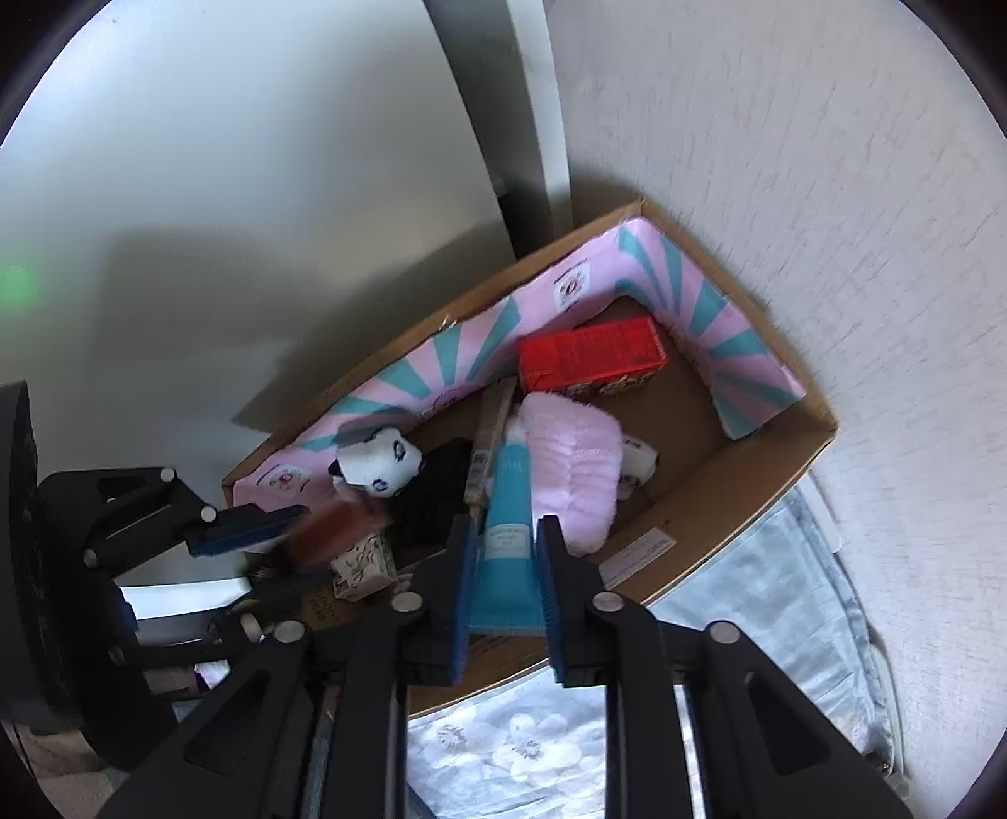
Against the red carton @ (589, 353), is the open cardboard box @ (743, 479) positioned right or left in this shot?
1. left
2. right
2
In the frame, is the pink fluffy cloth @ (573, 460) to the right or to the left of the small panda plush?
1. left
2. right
2
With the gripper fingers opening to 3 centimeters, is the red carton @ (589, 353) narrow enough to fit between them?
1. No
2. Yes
1
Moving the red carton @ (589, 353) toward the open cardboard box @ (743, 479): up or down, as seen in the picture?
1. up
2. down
2
